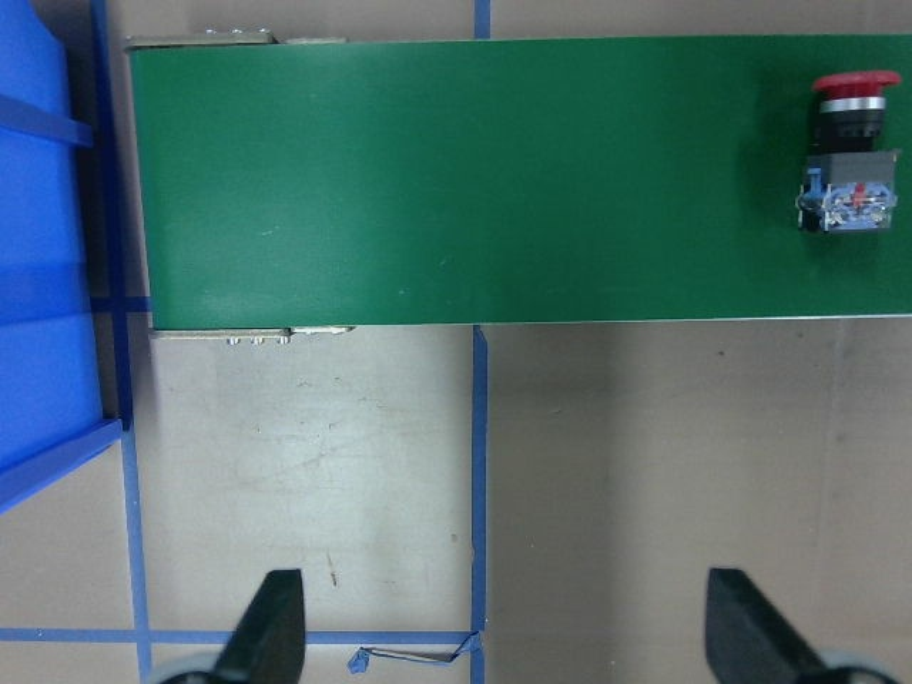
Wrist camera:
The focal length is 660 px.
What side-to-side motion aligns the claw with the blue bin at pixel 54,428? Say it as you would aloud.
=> Twenty-five centimetres left
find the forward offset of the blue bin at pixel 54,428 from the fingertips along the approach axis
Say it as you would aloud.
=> Twenty-three centimetres
